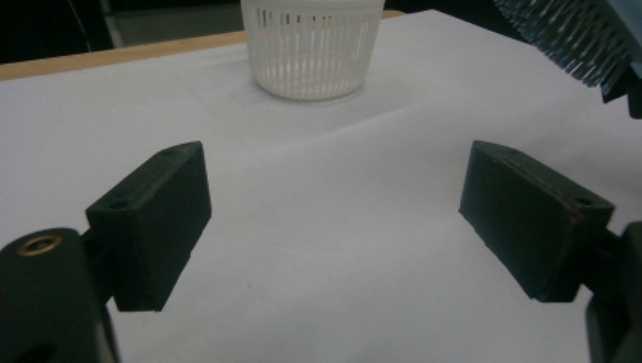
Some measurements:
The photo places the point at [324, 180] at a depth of 0.244 meters.
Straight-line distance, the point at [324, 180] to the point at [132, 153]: 0.147 meters.
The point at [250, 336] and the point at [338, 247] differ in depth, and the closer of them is the point at [250, 336].
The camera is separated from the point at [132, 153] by 0.247 meters.
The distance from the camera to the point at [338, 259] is 0.193 meters.
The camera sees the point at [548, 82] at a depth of 0.434 meters.
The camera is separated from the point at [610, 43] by 0.159 meters.
